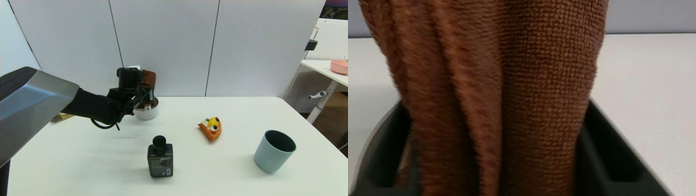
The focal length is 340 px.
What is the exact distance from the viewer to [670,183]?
0.266 meters

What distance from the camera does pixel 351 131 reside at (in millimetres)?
229

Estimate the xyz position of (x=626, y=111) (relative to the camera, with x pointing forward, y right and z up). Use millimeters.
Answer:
(289, 81, -10)

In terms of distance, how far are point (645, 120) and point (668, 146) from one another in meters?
0.025

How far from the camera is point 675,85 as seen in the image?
0.310 m

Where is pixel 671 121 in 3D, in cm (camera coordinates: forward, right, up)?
(29.3, 11.6, -1.9)

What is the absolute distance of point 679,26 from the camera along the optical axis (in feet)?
1.027

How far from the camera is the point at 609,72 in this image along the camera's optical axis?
30.3cm

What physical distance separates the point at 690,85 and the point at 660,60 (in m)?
0.031

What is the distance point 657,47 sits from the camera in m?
0.318

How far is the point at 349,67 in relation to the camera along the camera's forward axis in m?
0.249

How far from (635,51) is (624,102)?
0.051 meters

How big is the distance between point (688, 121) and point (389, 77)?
9.48 inches

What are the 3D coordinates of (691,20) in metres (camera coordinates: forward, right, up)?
(0.305, 0.138, 0.065)

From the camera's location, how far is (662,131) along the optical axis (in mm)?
286

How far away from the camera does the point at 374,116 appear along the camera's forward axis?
0.238 meters
